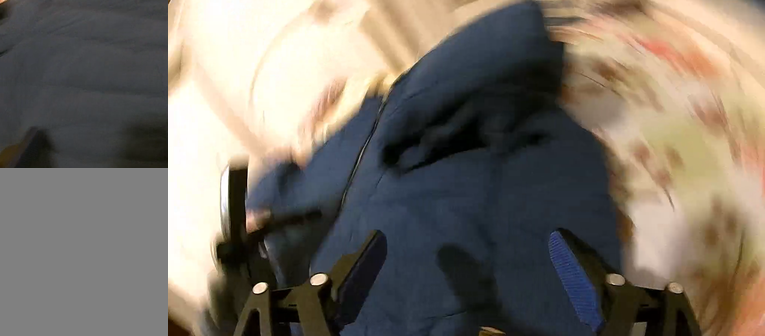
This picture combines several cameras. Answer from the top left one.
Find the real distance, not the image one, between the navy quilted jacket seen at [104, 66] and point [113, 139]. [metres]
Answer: Just about 0.062 metres.
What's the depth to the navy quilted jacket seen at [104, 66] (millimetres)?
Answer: 145 millimetres or so.
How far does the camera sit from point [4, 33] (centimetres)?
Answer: Roughly 17.3 centimetres.
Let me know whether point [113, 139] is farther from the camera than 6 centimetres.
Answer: yep
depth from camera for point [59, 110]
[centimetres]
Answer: Close to 12.8 centimetres.
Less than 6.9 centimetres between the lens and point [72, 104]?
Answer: nope
